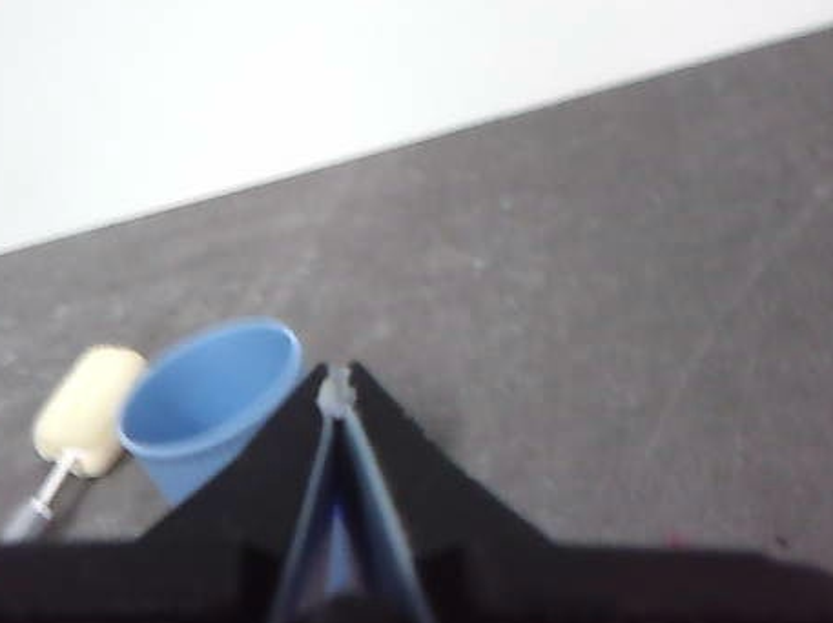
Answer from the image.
the cup seen at 208,401 left or right of hand	left
viewer distance to the cup seen at 208,401	380 mm
up/down move to align with the cup seen at 208,401 (tool frame)	down: 141 mm
